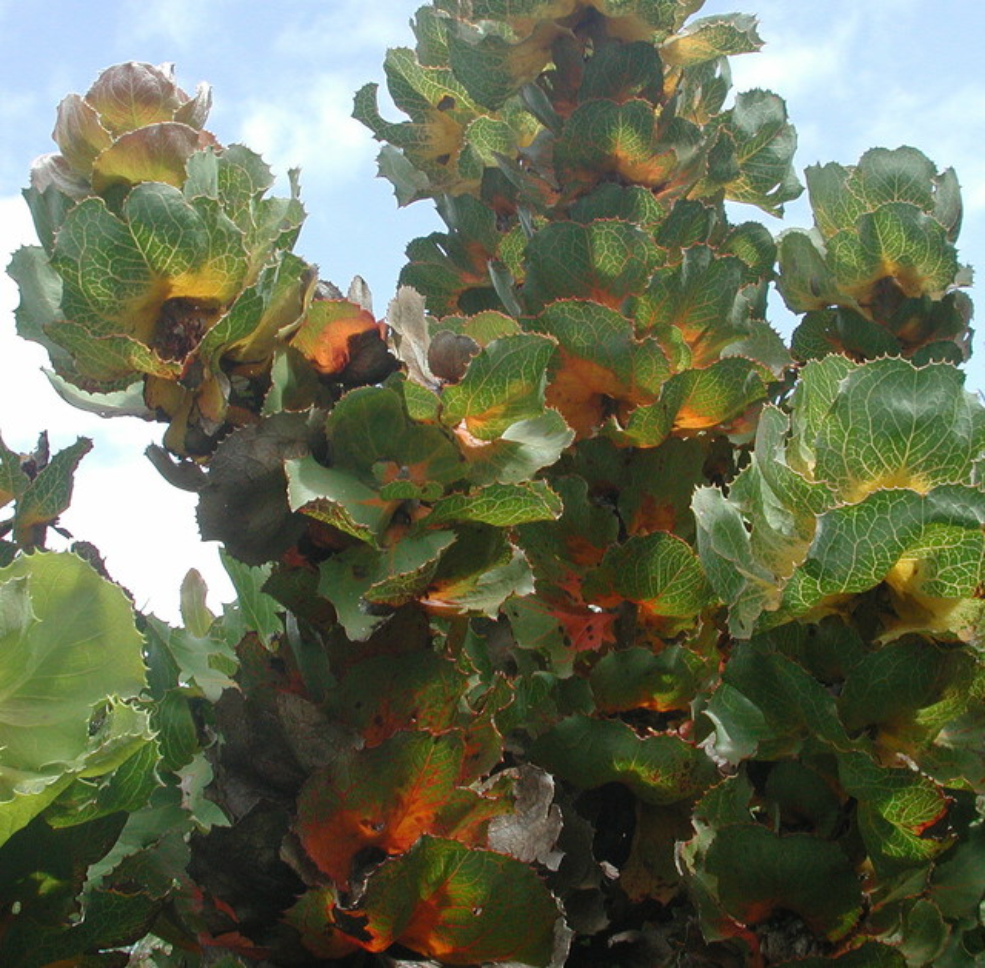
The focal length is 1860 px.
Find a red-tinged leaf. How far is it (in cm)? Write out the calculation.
Location: (459, 907)
Edge pixels: (365, 896), (556, 917)
Apparent span = √((556 − 365)² + (917 − 896)²) = 192 px
True span ≈ 10.9 cm
Depth = focal length × true span / apparent span = 1860 × 10.9 / 192 = 105.6 cm
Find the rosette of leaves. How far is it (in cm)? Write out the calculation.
Location: (159, 260)
Edge pixels: (116, 66), (199, 451)
Apparent span = √((199 − 116)² + (451 − 66)²) = 394 px
True span ≈ 24.2 cm
Depth = focal length × true span / apparent span = 1860 × 24.2 / 394 = 114.2 cm
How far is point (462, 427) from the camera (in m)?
1.158
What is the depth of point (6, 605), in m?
1.047
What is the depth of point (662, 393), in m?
1.343
